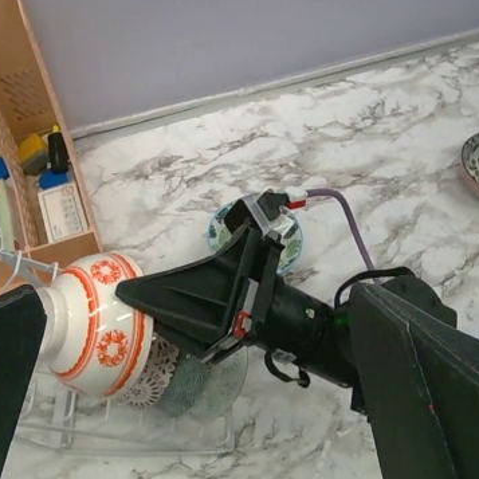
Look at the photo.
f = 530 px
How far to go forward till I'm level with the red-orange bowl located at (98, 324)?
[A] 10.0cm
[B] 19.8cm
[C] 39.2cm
A
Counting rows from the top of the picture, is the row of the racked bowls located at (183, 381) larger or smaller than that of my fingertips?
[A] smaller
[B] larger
B
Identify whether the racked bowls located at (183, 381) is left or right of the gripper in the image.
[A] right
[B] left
B
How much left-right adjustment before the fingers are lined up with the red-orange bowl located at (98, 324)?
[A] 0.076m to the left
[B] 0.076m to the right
A
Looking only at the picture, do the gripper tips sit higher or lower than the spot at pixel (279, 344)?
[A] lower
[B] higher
B
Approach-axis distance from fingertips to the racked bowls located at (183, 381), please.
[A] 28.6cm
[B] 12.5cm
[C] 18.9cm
B
